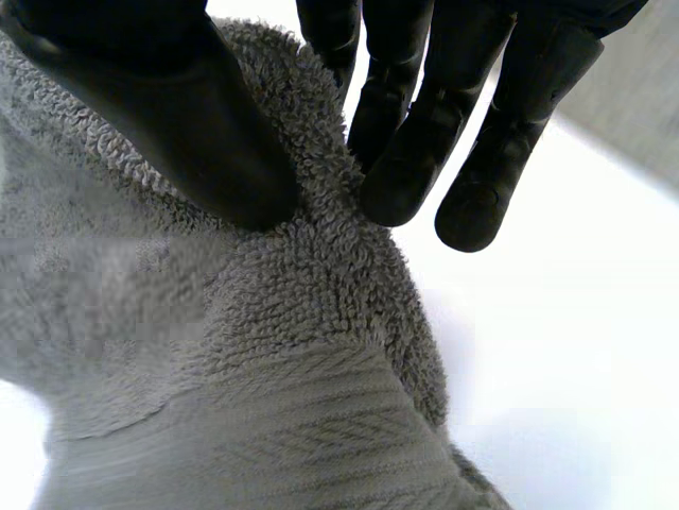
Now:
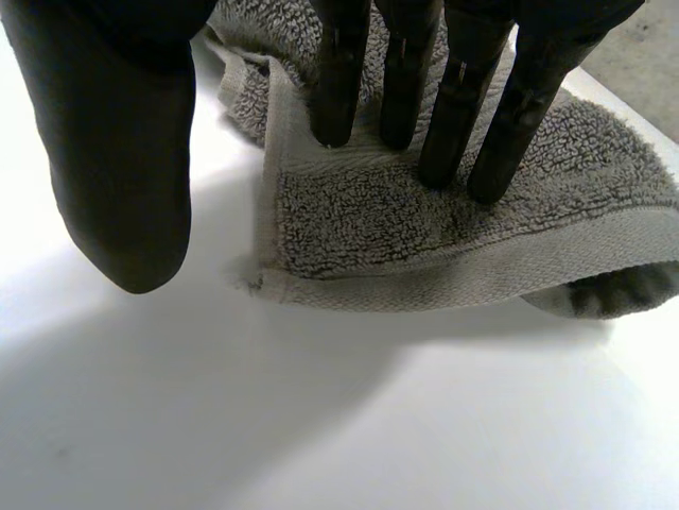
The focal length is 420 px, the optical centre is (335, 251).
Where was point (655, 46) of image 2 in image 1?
out of view
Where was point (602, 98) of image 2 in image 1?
[645, 195]
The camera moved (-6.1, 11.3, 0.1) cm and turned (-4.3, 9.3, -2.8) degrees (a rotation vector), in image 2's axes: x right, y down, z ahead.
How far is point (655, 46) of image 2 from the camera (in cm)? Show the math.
Same point in image 1: out of view, so can't triangulate
Estimated depth ≈ 54.0 cm
